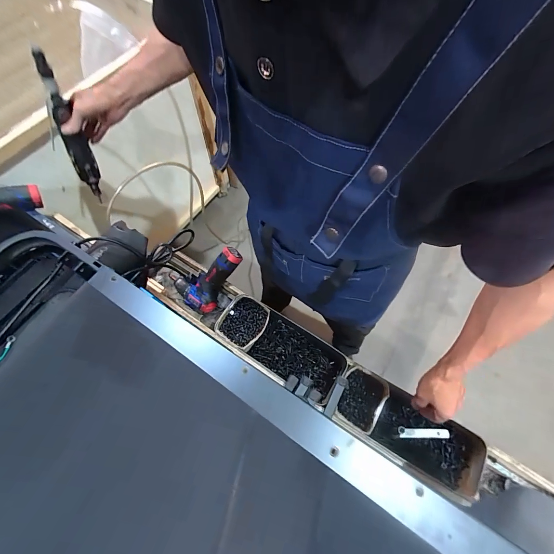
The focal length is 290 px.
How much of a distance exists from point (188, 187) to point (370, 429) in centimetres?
129.8

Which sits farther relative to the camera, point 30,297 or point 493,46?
point 30,297

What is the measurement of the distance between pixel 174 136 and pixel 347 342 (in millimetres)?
1092

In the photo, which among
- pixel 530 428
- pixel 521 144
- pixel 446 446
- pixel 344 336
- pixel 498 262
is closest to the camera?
pixel 521 144

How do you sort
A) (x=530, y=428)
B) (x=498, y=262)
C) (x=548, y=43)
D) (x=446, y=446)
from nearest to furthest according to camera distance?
1. (x=548, y=43)
2. (x=498, y=262)
3. (x=446, y=446)
4. (x=530, y=428)

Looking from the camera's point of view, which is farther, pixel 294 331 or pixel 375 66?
pixel 294 331

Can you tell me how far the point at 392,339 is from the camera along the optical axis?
134.0 cm

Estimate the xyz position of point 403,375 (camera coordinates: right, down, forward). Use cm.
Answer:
(56.1, 43.7, 130.7)

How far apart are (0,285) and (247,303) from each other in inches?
18.72

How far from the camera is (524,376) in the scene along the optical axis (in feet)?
4.45

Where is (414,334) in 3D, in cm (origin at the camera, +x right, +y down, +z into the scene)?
(63.9, 26.5, 136.7)

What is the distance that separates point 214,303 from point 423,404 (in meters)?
0.55

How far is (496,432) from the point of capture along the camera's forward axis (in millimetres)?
1323

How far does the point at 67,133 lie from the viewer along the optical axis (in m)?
0.61

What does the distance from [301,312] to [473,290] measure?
85.4 cm

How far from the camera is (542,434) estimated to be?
124.7 centimetres

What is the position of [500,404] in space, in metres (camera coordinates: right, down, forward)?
(1.035, 0.591, 1.365)

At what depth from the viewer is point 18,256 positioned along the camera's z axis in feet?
1.69

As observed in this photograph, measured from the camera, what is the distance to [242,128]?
0.32 m

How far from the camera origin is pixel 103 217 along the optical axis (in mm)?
1099

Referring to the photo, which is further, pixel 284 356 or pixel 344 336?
pixel 344 336

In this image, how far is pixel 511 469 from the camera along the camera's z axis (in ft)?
2.13

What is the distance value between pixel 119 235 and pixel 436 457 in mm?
814
